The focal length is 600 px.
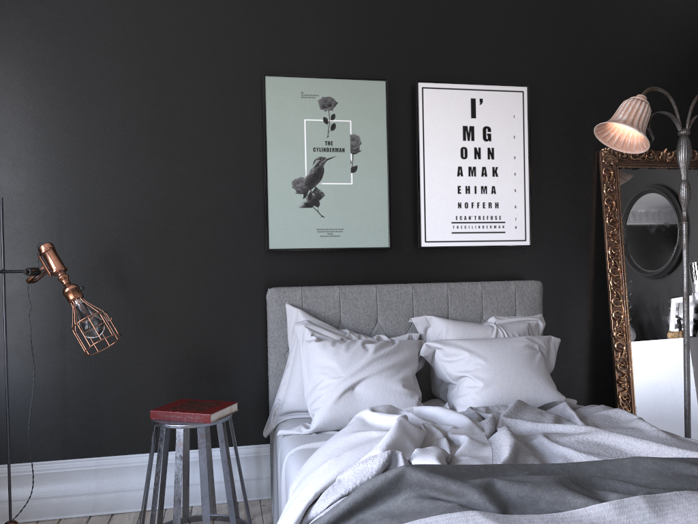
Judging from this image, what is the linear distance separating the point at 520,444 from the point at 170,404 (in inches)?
70.6

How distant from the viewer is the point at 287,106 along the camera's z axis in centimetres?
370

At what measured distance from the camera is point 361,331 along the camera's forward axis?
3671 mm

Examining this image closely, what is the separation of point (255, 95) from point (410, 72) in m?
1.01

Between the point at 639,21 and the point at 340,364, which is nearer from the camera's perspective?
the point at 340,364

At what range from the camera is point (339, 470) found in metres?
2.17

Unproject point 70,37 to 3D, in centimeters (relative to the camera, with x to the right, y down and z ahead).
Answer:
(-161, -137, 350)

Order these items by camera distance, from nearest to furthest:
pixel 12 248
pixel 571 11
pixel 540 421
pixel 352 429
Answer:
pixel 352 429 < pixel 540 421 < pixel 12 248 < pixel 571 11

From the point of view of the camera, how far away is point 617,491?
1.85 metres

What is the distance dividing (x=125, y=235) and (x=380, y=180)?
1578mm

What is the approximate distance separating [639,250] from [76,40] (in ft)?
12.5

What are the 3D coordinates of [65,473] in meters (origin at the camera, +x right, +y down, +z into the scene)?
(-1.64, 1.15, 3.50)

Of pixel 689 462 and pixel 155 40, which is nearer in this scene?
pixel 689 462

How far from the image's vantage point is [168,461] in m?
3.61

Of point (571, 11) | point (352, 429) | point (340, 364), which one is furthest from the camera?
point (571, 11)

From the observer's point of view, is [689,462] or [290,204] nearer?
[689,462]

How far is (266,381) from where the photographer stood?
3740 millimetres

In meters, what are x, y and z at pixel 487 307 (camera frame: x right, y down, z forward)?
(0.88, 0.21, 3.84)

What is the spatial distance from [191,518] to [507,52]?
138 inches

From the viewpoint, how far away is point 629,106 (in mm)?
3409

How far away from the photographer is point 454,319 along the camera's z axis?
12.5 feet

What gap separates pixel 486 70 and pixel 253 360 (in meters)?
2.42

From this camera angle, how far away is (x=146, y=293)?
3.60 meters
